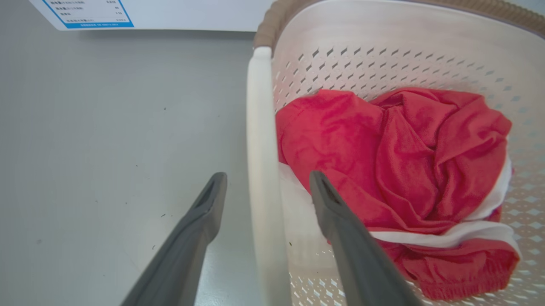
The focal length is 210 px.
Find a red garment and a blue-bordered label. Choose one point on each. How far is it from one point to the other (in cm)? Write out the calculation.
Red garment: pixel (407, 151), depth ≈ 18.7 cm
Blue-bordered label: pixel (84, 14), depth ≈ 19.2 cm
Offset in the image plane ≈ 33.2 cm
Depth offset = 19.2 - 18.7 = 0.5 cm
Total distance = √(offset in the image plane² + depth offset²) = √(33.2² + 0.5²) = 33.2 cm
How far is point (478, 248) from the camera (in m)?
0.151
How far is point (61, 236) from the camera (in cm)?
19.0
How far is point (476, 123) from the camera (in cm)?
17.6
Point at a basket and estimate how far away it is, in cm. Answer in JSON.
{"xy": [368, 47], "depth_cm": 17.2}
